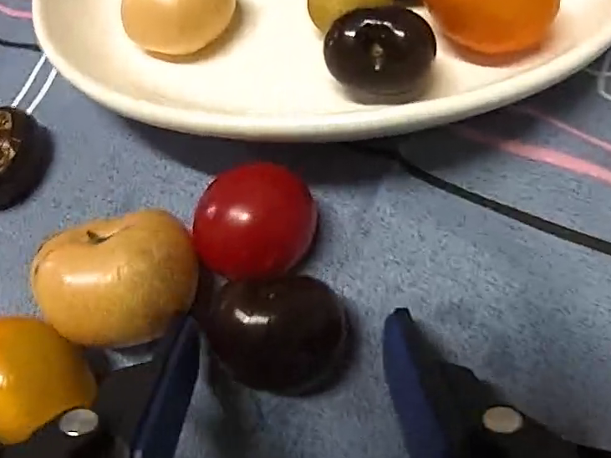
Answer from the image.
Operator: Is this statement true or false: the tan fruit at 111,279 is not to the left of the red fruit at 255,222?
Robot: false
Operator: Which direction, left or right, must x grow across the image so that the red fruit at 255,222 gets a smaller x than the tan fruit at 111,279?
Robot: left
